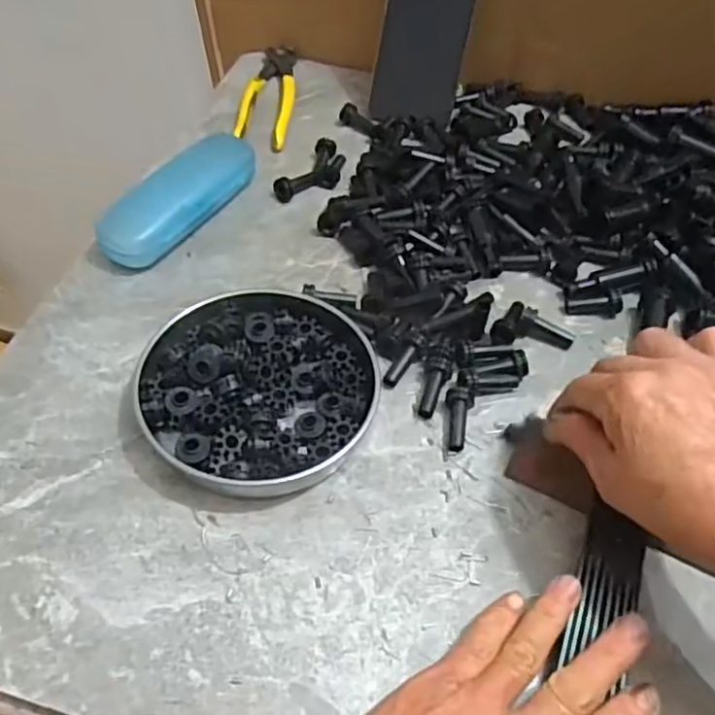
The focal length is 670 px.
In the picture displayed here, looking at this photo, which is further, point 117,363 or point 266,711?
point 117,363

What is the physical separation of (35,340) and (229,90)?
0.337 metres

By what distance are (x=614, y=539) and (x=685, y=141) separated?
0.384 metres

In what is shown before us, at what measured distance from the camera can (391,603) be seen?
342 millimetres

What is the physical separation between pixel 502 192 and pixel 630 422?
289 mm

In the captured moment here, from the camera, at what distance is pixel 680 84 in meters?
0.649

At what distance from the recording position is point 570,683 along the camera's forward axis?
293 mm

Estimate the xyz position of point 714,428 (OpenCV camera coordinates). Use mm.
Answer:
(153, 31, 288)

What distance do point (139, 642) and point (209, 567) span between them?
4.7cm

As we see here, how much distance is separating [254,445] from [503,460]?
146 mm

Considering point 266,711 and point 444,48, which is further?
point 444,48

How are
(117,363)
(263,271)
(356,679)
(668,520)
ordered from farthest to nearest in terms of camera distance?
(263,271) → (117,363) → (356,679) → (668,520)

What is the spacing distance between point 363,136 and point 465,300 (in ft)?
0.747

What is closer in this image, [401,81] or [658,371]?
[658,371]

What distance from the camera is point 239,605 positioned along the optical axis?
0.338 m

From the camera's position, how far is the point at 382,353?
17.55 inches

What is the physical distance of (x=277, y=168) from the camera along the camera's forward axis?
57.4 cm

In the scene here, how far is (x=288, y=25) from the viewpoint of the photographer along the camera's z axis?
0.712 metres

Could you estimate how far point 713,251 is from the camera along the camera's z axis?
1.551ft

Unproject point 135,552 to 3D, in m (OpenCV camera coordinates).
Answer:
(-0.116, 0.102, 0.353)

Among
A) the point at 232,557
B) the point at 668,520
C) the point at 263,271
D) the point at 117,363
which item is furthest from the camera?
the point at 263,271

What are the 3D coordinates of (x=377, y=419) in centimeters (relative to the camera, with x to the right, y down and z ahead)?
(1.2, 3.8, 41.1)

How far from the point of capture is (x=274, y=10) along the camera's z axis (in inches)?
27.75
